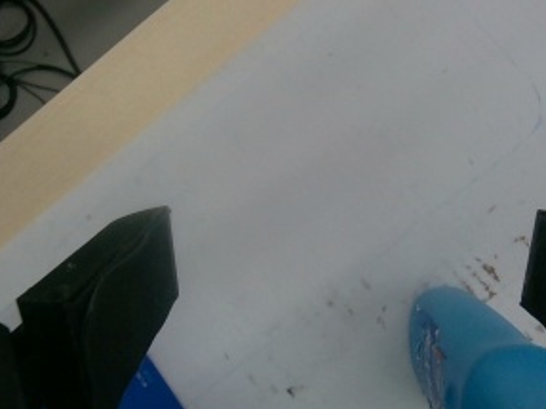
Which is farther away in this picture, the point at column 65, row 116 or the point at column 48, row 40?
The point at column 48, row 40

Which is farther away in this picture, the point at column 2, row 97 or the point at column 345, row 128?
The point at column 2, row 97

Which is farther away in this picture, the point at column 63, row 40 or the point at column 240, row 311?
The point at column 63, row 40

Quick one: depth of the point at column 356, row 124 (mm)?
Roughly 326mm

